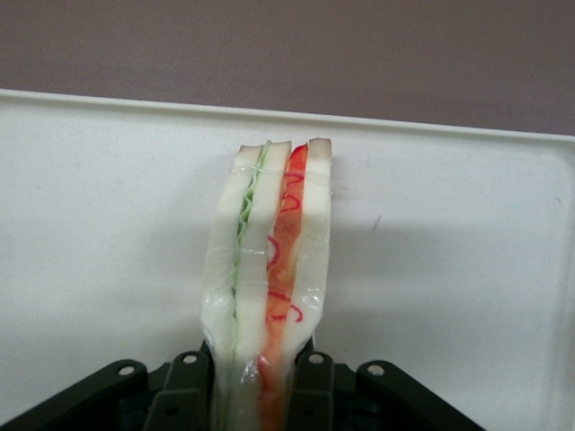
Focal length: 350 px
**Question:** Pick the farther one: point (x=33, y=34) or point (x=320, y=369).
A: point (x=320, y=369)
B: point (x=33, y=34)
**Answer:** B: point (x=33, y=34)

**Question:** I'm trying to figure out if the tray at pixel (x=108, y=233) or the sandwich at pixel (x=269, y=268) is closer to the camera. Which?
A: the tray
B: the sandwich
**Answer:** B: the sandwich

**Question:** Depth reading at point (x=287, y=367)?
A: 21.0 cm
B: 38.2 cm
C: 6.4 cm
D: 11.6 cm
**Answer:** D: 11.6 cm

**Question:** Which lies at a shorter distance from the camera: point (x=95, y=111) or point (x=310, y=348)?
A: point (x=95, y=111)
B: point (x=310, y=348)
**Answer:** B: point (x=310, y=348)

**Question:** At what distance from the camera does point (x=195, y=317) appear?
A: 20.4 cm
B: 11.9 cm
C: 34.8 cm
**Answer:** A: 20.4 cm

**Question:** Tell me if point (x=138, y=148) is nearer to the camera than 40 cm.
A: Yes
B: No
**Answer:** A: Yes

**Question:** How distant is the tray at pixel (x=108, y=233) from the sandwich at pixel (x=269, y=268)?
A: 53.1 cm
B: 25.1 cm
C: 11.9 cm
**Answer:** C: 11.9 cm

